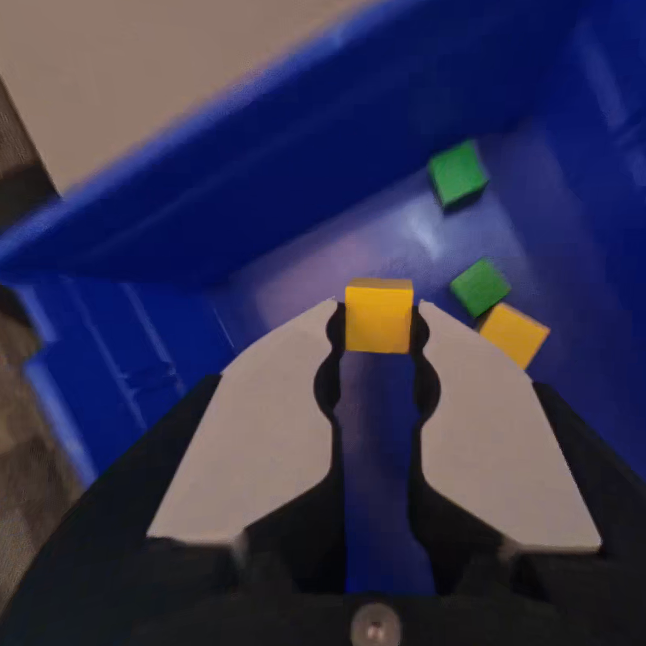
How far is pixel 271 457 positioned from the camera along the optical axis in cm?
7.6

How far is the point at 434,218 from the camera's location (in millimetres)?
203

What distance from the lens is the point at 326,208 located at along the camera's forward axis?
202mm

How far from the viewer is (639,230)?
148 millimetres

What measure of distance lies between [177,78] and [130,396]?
16.7cm

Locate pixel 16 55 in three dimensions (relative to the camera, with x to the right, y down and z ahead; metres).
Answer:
(-0.157, -0.140, 0.254)

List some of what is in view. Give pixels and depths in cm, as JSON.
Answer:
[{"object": "blue box", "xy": [225, 184], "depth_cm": 15.2}, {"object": "yellow cube", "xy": [377, 322], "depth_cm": 12.9}]

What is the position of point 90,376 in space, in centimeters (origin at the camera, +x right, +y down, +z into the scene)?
(-7.5, 1.8, 15.3)

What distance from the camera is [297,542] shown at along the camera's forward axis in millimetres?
70

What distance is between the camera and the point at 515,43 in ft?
0.45

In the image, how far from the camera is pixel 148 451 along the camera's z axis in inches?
3.14

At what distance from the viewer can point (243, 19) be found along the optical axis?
0.22 metres

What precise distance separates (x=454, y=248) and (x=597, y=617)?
172mm
